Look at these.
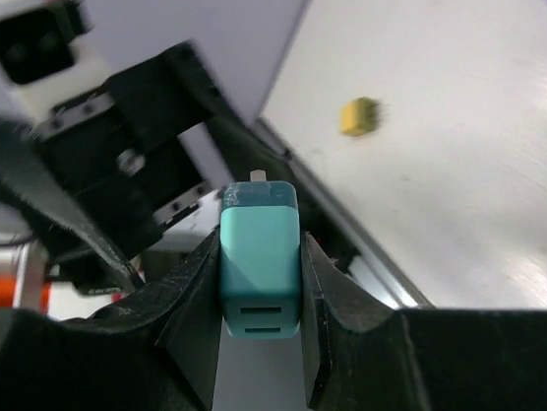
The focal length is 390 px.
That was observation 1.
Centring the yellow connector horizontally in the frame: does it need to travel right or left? Left.
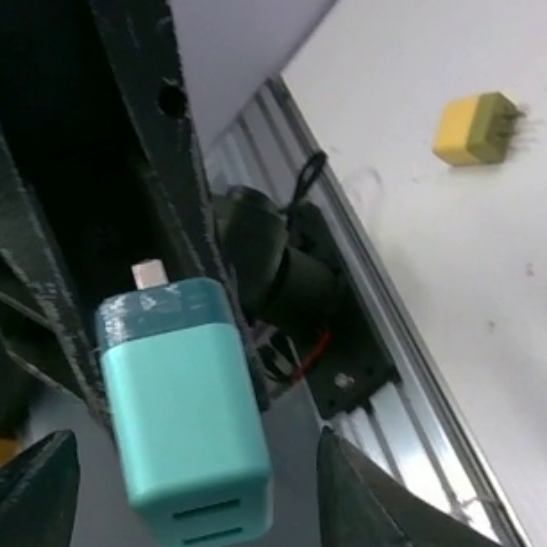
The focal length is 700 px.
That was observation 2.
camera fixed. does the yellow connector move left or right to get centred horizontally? Left.
